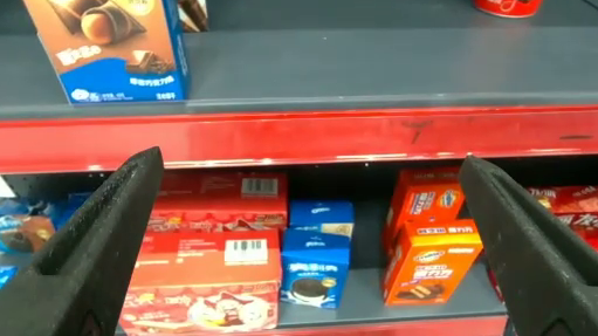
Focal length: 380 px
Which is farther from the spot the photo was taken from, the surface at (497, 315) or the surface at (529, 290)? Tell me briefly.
The farther one is the surface at (497, 315).
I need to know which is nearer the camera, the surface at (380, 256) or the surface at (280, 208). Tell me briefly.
I'd say the surface at (280, 208).
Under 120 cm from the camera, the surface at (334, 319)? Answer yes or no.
Yes.
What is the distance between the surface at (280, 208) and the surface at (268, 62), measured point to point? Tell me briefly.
roughly 27.8 cm
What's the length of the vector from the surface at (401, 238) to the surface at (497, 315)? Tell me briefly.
Best guess: 24.1 cm.
